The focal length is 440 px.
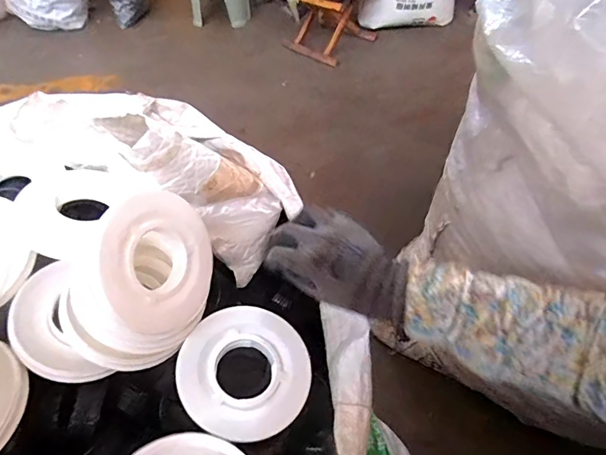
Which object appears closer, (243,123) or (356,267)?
(356,267)

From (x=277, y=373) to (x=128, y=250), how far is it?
0.626 ft

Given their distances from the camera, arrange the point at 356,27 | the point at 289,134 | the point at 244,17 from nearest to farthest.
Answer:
the point at 289,134 → the point at 356,27 → the point at 244,17

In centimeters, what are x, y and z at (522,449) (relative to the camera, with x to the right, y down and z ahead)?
(42.4, 43.0, 86.3)

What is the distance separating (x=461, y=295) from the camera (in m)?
0.40

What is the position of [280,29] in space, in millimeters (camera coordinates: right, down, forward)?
(-100, -857, 1900)

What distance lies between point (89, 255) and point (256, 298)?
7.65 inches

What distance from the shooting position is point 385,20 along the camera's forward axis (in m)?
1.82

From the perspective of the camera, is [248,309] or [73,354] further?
[248,309]

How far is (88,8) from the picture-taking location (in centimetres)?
211.4

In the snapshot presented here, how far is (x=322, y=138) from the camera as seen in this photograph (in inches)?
61.59

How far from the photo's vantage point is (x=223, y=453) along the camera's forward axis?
37.5 centimetres

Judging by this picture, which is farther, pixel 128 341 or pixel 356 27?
pixel 356 27

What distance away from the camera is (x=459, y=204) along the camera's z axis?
2.310 ft

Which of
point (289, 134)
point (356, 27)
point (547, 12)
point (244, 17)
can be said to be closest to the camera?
point (547, 12)

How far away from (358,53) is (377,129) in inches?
16.22

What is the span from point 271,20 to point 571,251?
1.80 metres

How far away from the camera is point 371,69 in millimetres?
1717

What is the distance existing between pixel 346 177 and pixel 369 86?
15.49 inches

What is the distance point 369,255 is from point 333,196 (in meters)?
1.15

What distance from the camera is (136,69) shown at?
1940mm

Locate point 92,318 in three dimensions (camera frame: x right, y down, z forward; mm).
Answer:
(-196, 84, 399)

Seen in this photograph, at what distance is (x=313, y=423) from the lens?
0.51 meters
